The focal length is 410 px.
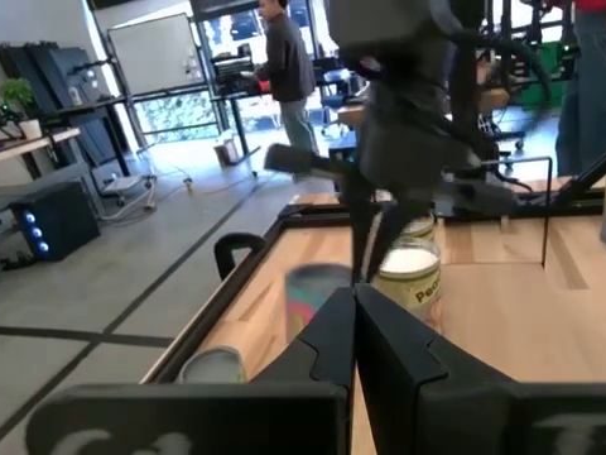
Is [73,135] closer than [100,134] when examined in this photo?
Yes

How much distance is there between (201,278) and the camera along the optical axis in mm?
2370

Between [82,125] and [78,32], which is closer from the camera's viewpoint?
[82,125]

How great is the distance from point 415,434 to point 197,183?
163.25 inches

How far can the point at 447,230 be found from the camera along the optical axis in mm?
710

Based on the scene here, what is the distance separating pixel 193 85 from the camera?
460.6 centimetres

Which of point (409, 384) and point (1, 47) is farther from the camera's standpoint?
point (1, 47)

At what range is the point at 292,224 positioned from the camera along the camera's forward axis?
0.839 m

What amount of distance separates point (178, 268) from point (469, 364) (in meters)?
2.585

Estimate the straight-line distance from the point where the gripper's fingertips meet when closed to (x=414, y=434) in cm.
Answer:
5.0

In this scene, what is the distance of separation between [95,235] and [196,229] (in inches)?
33.94

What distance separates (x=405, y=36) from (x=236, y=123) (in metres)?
4.437

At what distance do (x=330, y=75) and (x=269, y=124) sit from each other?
42.54 inches

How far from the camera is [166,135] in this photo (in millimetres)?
4913

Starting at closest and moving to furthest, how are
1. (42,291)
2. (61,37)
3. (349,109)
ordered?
(349,109)
(42,291)
(61,37)

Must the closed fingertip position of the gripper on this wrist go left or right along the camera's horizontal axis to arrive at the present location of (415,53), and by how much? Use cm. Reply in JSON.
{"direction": "right", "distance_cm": 5.3}

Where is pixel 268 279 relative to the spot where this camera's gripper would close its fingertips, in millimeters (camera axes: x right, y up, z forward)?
(-69, -66, 563)

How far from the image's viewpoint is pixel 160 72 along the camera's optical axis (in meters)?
4.687

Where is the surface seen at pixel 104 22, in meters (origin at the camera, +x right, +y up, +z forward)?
(-2.293, 2.368, 4.767)

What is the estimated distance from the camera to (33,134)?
3104mm

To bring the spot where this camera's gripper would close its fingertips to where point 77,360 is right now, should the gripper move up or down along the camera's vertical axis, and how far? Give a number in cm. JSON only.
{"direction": "down", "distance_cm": 58.6}

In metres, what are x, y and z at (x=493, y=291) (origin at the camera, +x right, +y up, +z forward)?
(0.221, -0.074, 0.467)

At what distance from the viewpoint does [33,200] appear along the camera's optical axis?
278.2 cm

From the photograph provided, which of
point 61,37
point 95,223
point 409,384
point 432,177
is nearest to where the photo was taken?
point 409,384

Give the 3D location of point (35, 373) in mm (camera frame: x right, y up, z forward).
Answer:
(-1193, -652, 1836)

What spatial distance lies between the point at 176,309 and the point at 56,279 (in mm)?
1099

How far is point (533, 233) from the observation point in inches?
25.69
